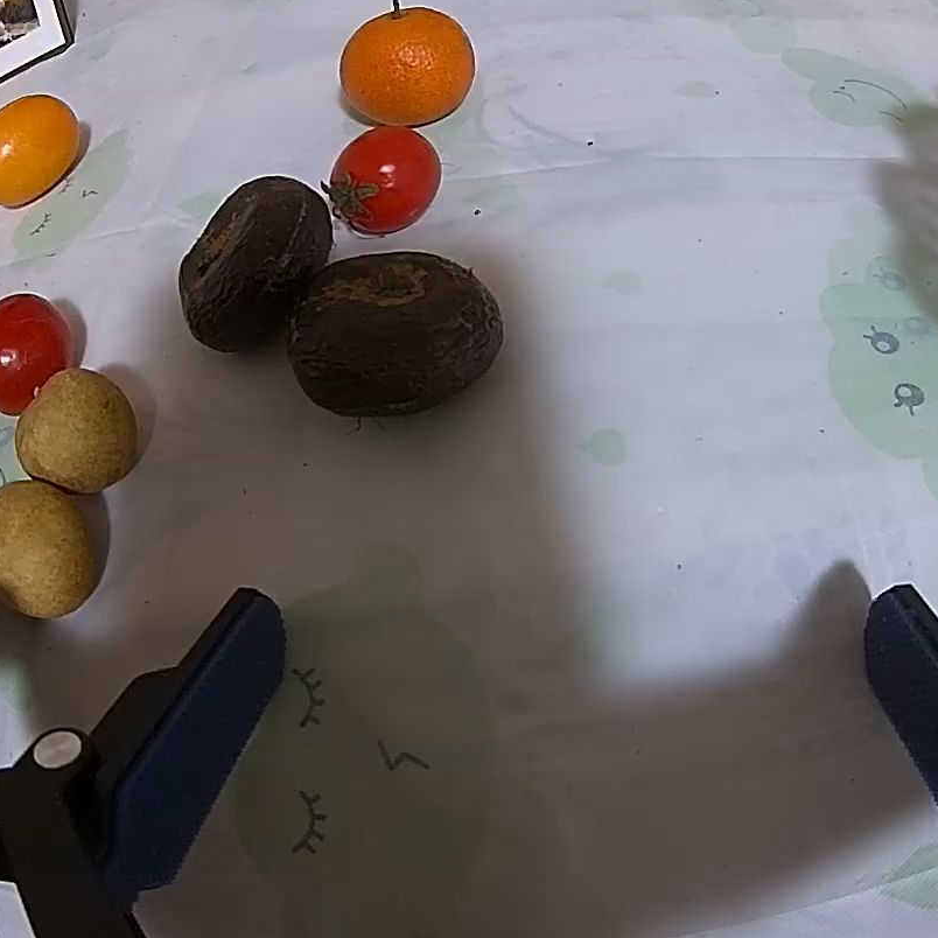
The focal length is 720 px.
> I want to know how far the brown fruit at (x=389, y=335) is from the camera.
123mm.
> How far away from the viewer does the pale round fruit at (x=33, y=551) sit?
100mm.
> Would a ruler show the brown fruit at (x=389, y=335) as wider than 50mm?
No.
